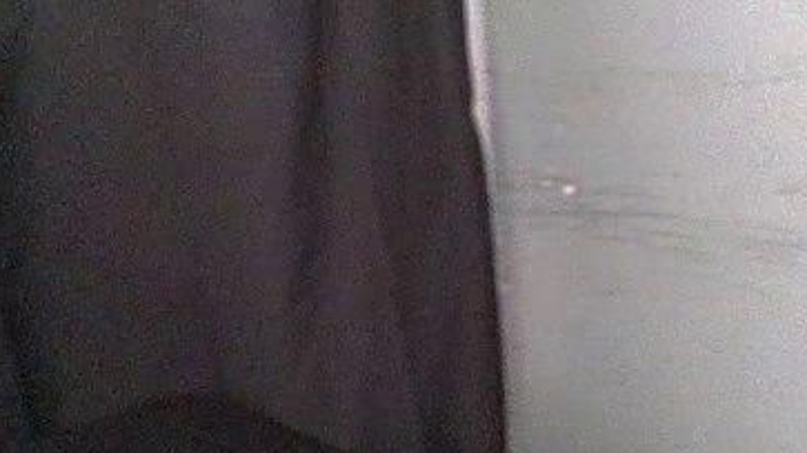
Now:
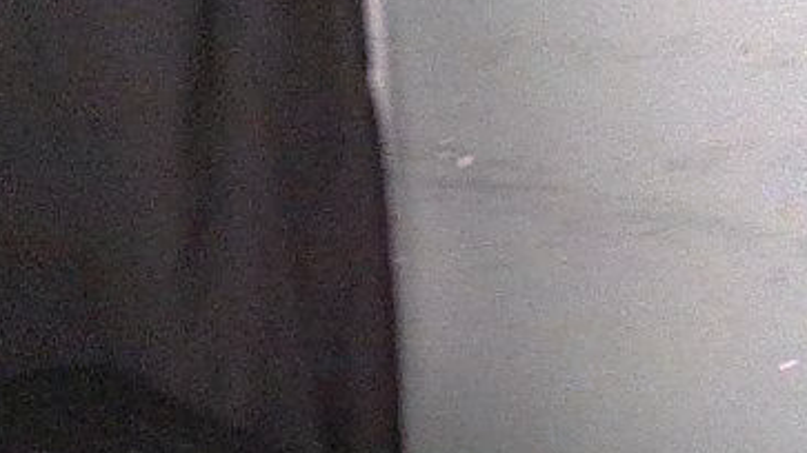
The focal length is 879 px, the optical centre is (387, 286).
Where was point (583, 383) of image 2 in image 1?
[694, 408]
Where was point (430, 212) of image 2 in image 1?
[534, 239]
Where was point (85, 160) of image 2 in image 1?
[203, 198]
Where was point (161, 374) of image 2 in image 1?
[274, 400]
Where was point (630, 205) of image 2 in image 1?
[740, 230]
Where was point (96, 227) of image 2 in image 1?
[213, 261]
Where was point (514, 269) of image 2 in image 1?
[621, 295]
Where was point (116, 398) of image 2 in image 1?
[235, 425]
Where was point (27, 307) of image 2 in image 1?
[150, 338]
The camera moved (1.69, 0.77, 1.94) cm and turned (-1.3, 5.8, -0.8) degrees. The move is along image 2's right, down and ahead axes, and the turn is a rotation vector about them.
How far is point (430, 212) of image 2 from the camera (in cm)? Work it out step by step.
Match in image 1: (534, 239)
Lens distortion: small
With the camera's turn undone = (534, 239) rotated by (1.3, -5.8, 0.8) degrees = (445, 221)
Disparity in x = 445 - 430 = 15 px
Pixels from centre = 445 - 387 = 58 px
Depth = (focal length × move right - pixels from centre × move ahead) / disparity = (879 × 1.69 - 58 × 1.94) / 15 = (1485.51 - 112.52) / 15 = 1372.99 / 15 = 91.5 cm
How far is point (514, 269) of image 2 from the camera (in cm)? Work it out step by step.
Match in image 1: (621, 295)
Lens distortion: small
With the camera's turn undone = (621, 295) rotated by (1.3, -5.8, 0.8) degrees = (528, 278)
Disparity in x = 528 - 514 = 14 px
Pixels from centre = 528 - 387 = 141 px
Depth = (focal length × move right - pixels from centre × move ahead) / disparity = (879 × 1.69 - 141 × 1.94) / 14 = (1485.51 - 273.54) / 14 = 1211.97 / 14 = 86.6 cm
